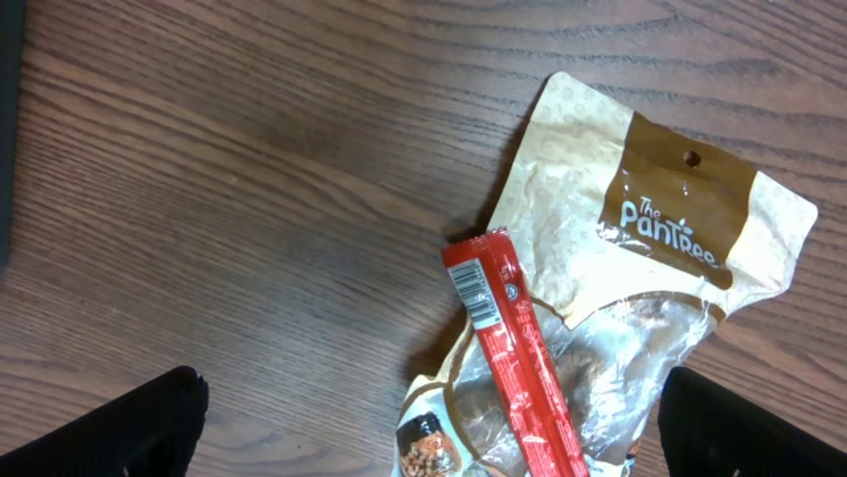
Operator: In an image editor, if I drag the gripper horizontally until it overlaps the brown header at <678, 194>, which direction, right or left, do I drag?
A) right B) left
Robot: A)
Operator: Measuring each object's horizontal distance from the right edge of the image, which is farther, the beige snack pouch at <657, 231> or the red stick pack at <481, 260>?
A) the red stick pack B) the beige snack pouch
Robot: A)
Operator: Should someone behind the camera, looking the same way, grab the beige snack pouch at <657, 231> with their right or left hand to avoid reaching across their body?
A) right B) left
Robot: A)
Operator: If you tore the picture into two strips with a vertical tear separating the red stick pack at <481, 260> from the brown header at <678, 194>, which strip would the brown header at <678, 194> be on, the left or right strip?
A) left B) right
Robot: B)
